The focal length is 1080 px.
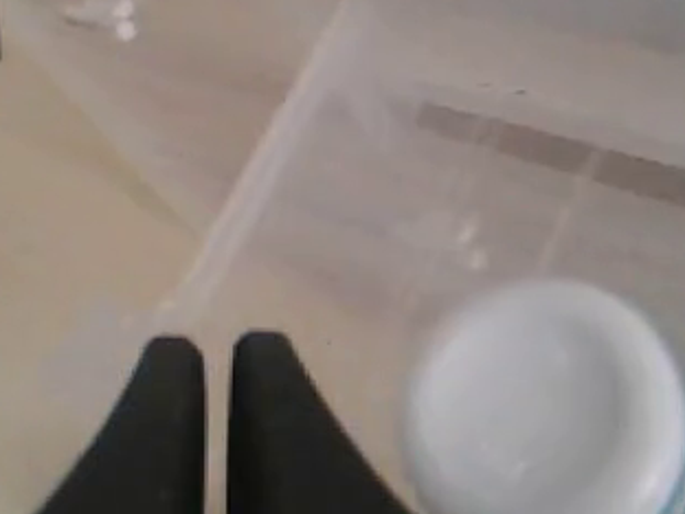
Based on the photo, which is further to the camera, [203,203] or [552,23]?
[203,203]

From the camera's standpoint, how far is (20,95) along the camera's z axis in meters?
0.61

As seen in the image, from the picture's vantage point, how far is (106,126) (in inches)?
16.37

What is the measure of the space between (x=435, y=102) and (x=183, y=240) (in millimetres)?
250

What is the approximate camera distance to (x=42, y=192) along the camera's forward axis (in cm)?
56.0

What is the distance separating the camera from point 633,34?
16.6 centimetres

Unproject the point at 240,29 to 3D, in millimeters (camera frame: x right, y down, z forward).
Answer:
(-26, -59, 277)

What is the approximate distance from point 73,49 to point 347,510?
30.1cm

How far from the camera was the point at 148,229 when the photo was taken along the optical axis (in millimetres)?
513

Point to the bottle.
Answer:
[585,468]

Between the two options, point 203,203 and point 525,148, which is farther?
point 203,203

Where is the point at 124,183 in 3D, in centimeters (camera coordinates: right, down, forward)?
(-11.0, -3.6, 53.8)

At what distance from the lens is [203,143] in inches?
15.33

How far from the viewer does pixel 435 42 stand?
0.792 feet

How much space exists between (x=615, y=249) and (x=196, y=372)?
22.1cm

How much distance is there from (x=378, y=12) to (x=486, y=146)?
0.306 ft

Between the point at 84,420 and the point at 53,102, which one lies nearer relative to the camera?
the point at 84,420

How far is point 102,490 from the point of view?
85 millimetres
